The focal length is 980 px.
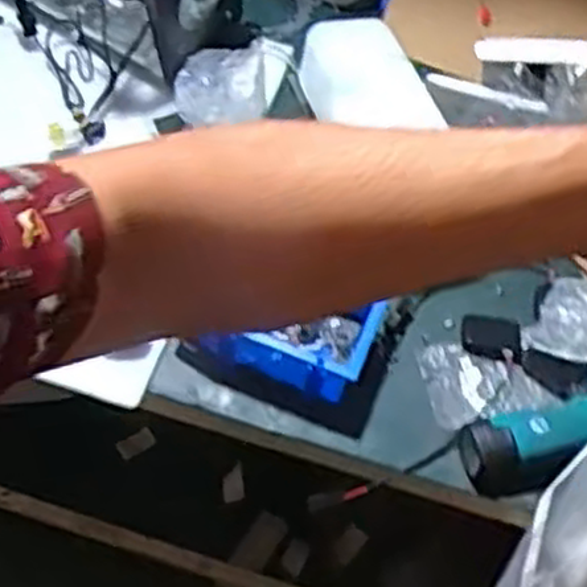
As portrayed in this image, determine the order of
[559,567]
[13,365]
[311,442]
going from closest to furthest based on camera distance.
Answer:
1. [13,365]
2. [559,567]
3. [311,442]

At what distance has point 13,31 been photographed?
1088mm

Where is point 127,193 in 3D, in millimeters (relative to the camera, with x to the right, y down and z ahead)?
(-65, -39, 379)

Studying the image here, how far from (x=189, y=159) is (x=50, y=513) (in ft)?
3.798

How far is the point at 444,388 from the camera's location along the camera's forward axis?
96.2cm

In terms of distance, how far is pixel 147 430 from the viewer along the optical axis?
62.49 inches

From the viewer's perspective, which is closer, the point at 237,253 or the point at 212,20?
the point at 237,253

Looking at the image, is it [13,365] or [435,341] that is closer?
[13,365]

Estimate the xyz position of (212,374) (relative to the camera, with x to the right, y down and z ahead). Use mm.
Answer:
(-80, 79, 955)

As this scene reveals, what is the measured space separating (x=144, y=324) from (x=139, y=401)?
0.539m

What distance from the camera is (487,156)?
1.315 ft

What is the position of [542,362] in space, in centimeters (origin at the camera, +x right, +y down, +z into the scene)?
(24.2, 6.7, 97.3)

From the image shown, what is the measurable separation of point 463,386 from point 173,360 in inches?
11.04

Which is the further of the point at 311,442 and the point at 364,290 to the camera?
the point at 311,442

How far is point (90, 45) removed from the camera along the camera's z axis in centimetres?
107.7

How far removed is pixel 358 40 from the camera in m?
1.031

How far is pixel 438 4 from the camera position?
1176mm

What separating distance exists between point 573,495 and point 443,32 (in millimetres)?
882

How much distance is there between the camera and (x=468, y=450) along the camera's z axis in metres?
0.906

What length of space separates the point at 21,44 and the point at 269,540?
2.708 ft

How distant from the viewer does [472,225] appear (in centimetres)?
40.2

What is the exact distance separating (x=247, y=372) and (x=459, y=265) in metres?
0.544

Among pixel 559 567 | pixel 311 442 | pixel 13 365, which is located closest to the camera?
pixel 13 365
